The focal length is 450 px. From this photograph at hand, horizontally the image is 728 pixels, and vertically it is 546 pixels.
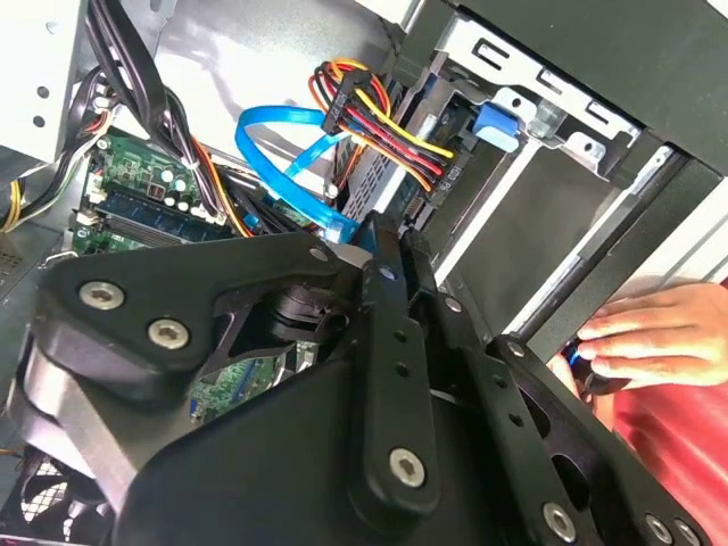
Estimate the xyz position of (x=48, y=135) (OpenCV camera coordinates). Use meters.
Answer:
(-0.103, -0.045, 0.147)

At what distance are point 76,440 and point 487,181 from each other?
16.2 cm

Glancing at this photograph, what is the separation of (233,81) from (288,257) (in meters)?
0.235

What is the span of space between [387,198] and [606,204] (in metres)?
0.089

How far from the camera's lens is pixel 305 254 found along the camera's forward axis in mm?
109

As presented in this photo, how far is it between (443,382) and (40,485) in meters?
0.353

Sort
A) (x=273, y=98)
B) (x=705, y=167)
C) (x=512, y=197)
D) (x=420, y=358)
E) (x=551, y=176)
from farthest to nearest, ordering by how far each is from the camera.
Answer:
(x=273, y=98)
(x=512, y=197)
(x=551, y=176)
(x=705, y=167)
(x=420, y=358)

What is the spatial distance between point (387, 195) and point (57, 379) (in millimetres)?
143

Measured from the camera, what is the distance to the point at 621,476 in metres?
0.086

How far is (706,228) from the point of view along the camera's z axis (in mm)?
393

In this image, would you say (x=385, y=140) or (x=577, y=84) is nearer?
(x=577, y=84)

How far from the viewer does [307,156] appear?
254 millimetres

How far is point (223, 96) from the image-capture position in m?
0.298

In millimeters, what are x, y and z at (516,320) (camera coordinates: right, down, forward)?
(71, 22, 205)

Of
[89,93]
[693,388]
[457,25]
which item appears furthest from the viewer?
[693,388]

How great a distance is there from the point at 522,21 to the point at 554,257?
106mm

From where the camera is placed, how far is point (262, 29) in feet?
0.914

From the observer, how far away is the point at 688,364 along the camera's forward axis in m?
0.375

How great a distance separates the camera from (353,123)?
167 millimetres

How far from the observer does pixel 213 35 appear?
278mm

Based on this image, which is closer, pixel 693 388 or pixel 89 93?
pixel 89 93

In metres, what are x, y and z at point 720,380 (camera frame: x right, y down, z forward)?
(0.298, 0.091, 0.370)

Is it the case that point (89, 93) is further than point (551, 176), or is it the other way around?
point (551, 176)
